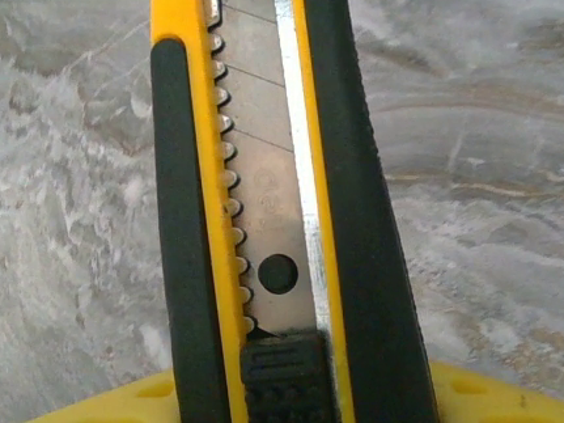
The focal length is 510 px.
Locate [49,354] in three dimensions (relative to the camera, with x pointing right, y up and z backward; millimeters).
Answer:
(-148, -90, -333)

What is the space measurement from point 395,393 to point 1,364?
0.354 meters

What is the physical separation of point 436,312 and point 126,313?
18.6 centimetres

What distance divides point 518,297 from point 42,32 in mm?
471

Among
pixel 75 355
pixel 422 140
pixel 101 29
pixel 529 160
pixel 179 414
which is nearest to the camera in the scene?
pixel 179 414

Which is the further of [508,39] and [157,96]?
[508,39]

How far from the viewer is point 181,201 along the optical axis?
0.240 ft

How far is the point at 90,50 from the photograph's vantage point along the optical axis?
44.2 centimetres

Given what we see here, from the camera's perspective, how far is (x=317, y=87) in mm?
69

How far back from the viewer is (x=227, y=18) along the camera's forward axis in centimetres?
7.8

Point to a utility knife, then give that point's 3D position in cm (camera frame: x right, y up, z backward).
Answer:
(360, 248), at (1.0, -0.5, -6.6)

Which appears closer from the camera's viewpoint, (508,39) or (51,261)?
(508,39)

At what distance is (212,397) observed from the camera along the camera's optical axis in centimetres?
6.9

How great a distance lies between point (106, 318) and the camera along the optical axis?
0.324 m

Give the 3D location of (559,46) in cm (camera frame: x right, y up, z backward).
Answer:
(14.9, 8.9, -26.3)

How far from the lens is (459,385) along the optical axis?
0.260 feet

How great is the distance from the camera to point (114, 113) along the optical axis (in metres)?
0.396

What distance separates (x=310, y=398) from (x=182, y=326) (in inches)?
0.78
